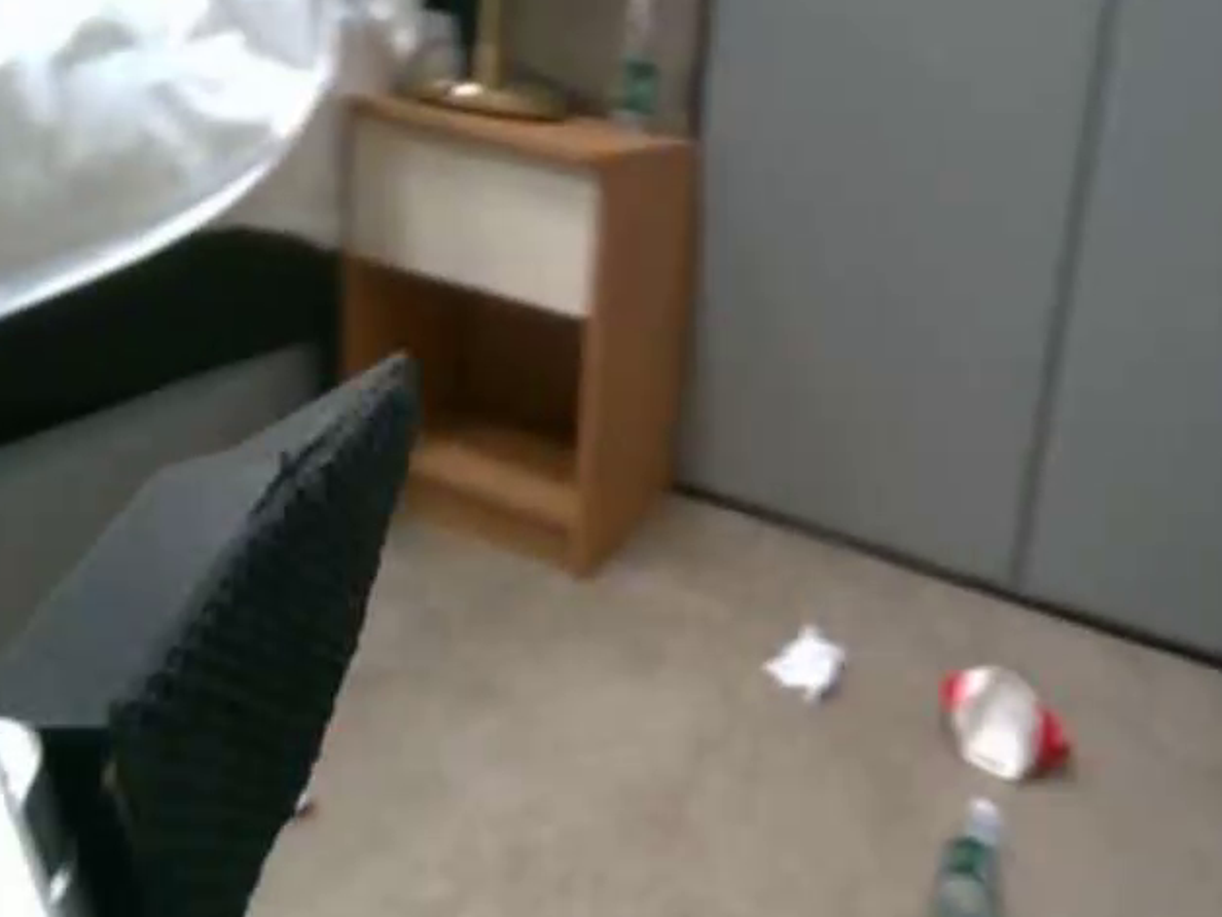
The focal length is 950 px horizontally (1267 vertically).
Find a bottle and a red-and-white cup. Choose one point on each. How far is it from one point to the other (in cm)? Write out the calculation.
Bottle: at (968, 890), depth ≈ 81.1 cm
Red-and-white cup: at (1003, 719), depth ≈ 104.4 cm
Gap in the image plane ≈ 10.2 cm
Depth gap = 104.4 - 81.1 = 23.3 cm
Straight-line distance = √(gap in the image plane² + depth gap²) = √(10.2² + 23.3²) = 25.4 cm
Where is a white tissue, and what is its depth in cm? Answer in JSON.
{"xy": [806, 662], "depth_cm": 115.3}
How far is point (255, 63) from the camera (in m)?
1.007
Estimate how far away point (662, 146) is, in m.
1.300
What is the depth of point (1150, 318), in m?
1.231
